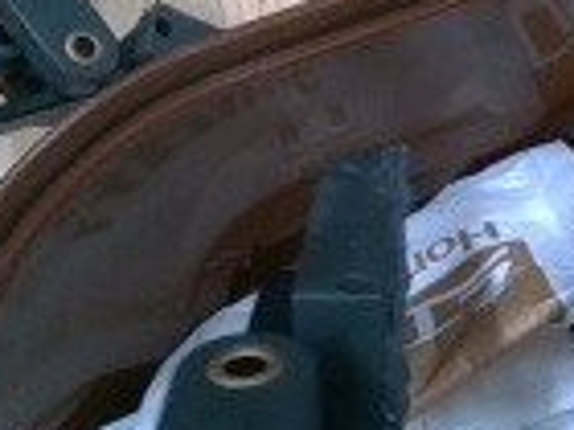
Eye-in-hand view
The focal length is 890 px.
Input: Along the viewing direction, how far away is the spot at column 108, row 202?
Output: ~10.6 cm.
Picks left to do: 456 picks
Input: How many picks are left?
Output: 456 picks
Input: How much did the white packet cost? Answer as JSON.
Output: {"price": null, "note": "can't tell from the photo"}
Input: Quick one: depth of the spot at column 34, row 329?
Output: ~10.2 cm.
Input: What's the depth to the white sachet near column 514, row 280?
Output: ~9.2 cm.
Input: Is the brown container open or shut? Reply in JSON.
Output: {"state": "open"}
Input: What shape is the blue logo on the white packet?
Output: The printing on the white packet is brown, not blue.
